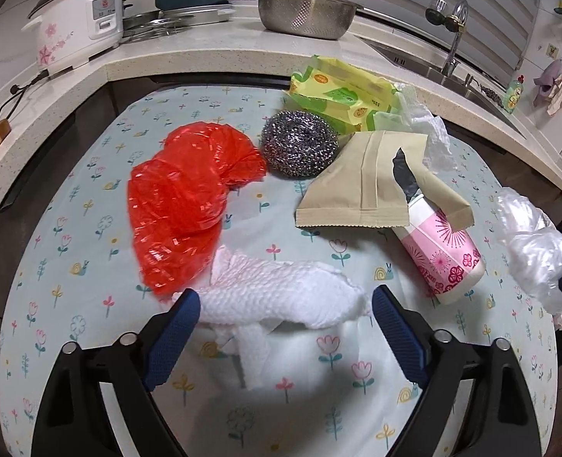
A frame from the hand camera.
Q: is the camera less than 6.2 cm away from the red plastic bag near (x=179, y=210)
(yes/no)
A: No
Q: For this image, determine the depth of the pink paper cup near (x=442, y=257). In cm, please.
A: Its depth is about 14.3 cm.
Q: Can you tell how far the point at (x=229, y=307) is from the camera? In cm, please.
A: 11.7 cm from the camera.
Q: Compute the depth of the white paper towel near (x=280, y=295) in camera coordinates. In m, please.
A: Maybe 0.113 m.
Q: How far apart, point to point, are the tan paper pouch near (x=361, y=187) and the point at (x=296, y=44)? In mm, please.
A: Around 350 mm.
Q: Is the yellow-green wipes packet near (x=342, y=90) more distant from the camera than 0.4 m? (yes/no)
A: No
